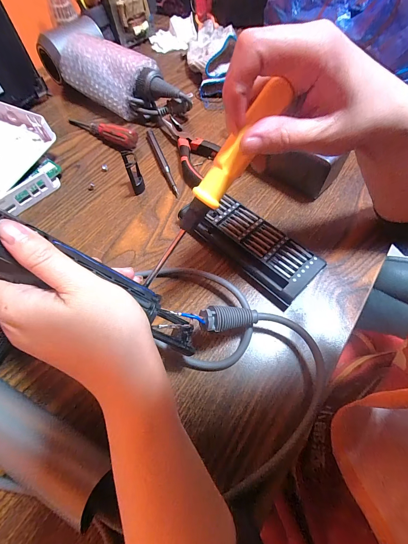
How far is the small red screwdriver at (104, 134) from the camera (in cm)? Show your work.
Edges: (68, 120), (137, 143)
Physical span across the view: about 10.7 cm
Apparent span = sqrt((137 - 68)^2 + (143 - 120)^2) = 73 px
Focal length: about 250 px
Depth = focal length * physical span / apparent span = 250 * 10.7 / 73 = 36.6 cm
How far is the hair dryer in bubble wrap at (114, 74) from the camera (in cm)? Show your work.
Edges: (53, 29), (179, 116)
Physical span across the view: about 24.3 cm
Apparent span = sqrt((179 - 53)^2 + (116 - 29)^2) = 153 px
Depth = focal length * physical span / apparent span = 250 * 24.3 / 153 = 39.7 cm
